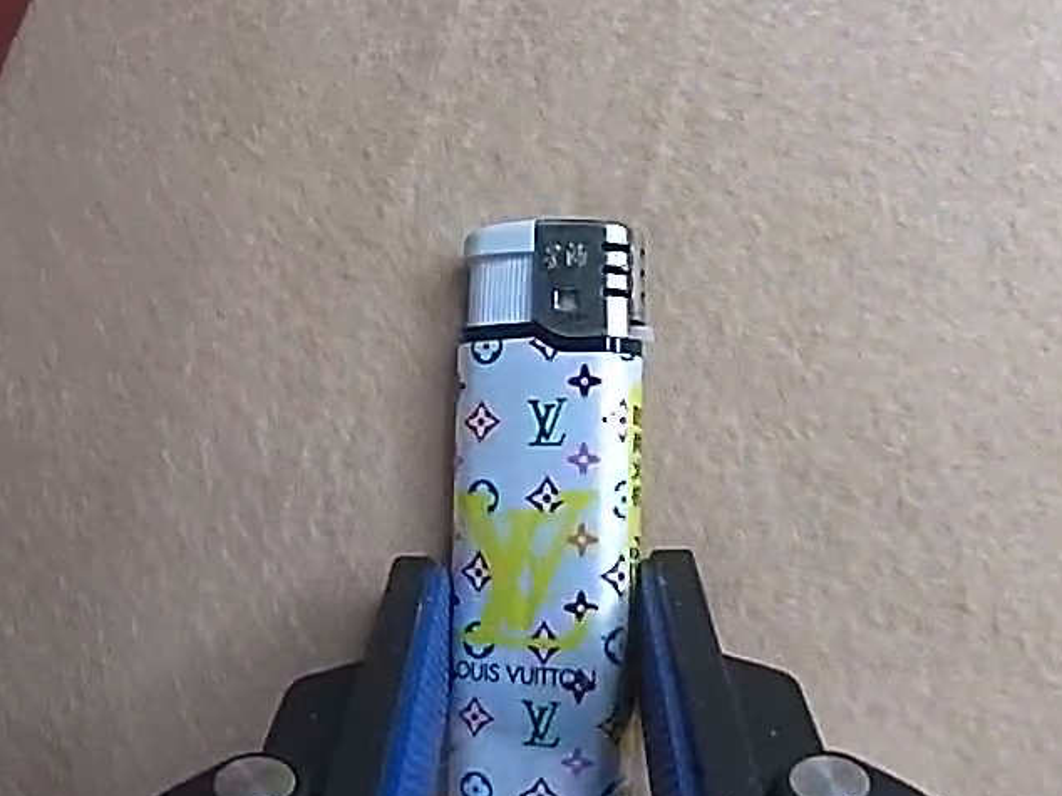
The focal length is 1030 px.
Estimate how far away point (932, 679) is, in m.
0.12
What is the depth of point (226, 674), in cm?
12.8
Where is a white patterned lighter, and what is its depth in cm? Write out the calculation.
Pixel: (548, 496)
Edges: (448, 551), (642, 559)
Size in pixels = sqrt((642 - 448)^2 + (559 - 551)^2) = 194 px
Physical size: about 2.3 cm
Depth = focal length * physical size / size in pixels = 1030 * 2.3 / 194 = 12.2 cm
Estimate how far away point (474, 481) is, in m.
0.12
